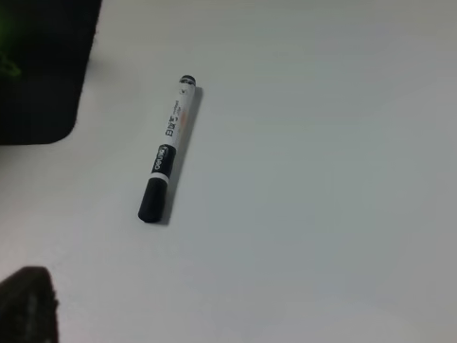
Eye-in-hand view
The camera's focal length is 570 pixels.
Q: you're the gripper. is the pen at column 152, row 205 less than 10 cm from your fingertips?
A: no
